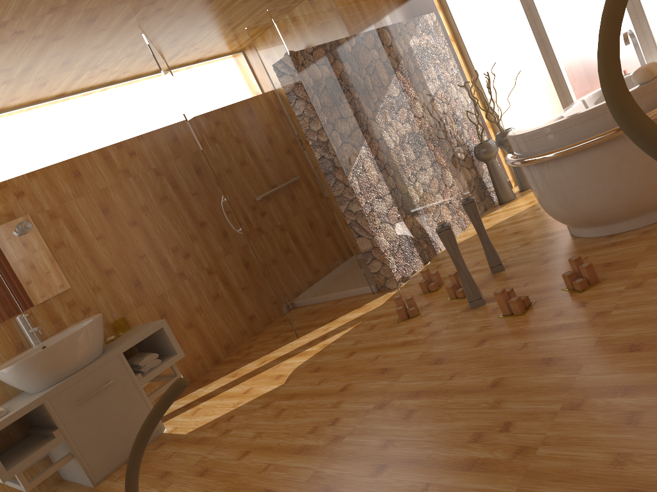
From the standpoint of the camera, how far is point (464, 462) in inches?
70.7

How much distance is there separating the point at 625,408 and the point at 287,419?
1.53 meters

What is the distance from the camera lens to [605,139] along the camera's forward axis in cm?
266

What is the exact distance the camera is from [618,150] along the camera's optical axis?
2729 mm

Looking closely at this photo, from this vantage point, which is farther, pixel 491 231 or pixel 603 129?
pixel 491 231

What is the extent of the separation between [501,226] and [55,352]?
3.04 meters

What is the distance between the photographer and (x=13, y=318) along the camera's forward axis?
3.38 m

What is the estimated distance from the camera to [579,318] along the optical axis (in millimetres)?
2337

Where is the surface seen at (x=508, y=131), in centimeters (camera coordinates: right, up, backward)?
(152, 97, -480)

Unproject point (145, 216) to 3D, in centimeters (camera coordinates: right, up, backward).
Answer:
(-131, 21, -407)

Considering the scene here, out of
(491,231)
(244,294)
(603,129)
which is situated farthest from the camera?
(244,294)

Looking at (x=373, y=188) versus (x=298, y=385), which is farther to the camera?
(x=373, y=188)

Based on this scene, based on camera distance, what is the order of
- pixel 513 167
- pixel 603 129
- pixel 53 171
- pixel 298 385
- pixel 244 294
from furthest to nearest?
pixel 513 167
pixel 244 294
pixel 53 171
pixel 298 385
pixel 603 129

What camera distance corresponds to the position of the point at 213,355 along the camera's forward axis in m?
4.22

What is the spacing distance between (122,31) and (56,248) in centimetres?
141

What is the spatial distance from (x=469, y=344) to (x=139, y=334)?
192 centimetres

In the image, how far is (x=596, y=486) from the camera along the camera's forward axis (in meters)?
1.46

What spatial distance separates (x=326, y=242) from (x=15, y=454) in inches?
118

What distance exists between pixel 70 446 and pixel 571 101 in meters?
4.39

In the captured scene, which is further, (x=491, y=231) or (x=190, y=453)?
(x=491, y=231)

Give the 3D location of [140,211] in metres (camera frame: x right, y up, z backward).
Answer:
(-1.34, 0.24, -4.06)

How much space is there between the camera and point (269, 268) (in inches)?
171

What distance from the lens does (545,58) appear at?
4684mm
